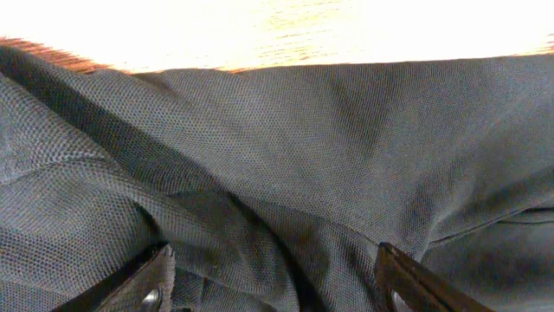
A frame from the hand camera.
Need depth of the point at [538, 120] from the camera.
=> 15.6 centimeters.
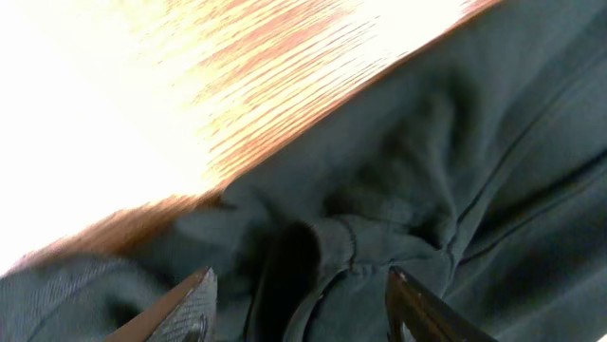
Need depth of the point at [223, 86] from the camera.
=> 12.5 centimeters.
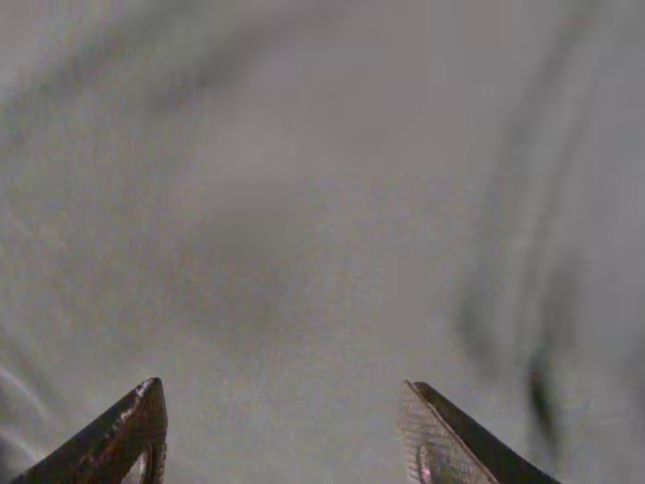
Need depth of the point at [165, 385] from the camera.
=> 21.5 centimeters.
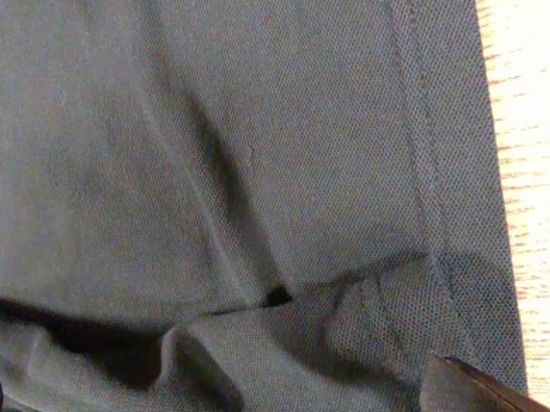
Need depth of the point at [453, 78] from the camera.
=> 12.0 centimeters.
